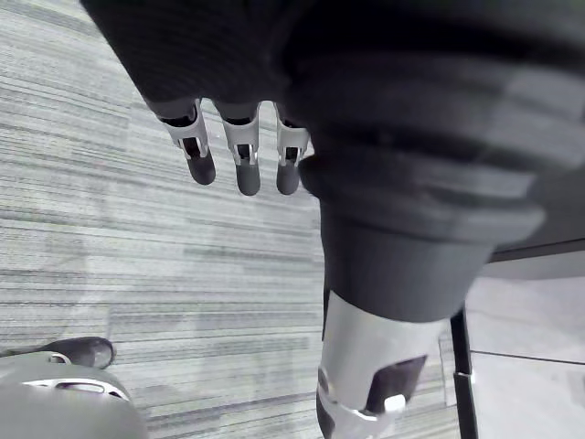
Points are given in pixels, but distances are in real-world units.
[request] Tell me the distance between the spot at pixel (73, 143) and the spot at pixel (164, 372). No need to be exact. Tell me briefly.
[reply] It's about 490 mm.
[request] Tell me the distance between the spot at pixel (400, 390) and the spot at pixel (240, 45). No need to be exact. Tell me briefly.
[reply] It's about 102 mm.
[request] Tell me the distance between the spot at pixel (389, 268) and the spot at pixel (202, 129). No need to be exact. Tell me briefly.
[reply] It's about 113 mm.
[request] Let me know whether the spot at pixel (240, 45) is farther from the camera than 31 mm.
[reply] yes
[request] Is the spot at pixel (300, 162) set back farther from the camera than the spot at pixel (202, 129)?
[reply] no
[request] Tell me which of the spot at pixel (389, 268) and the spot at pixel (73, 143) sits nearer to the lens. Tell me briefly.
[reply] Pretty sure it's the spot at pixel (389, 268).
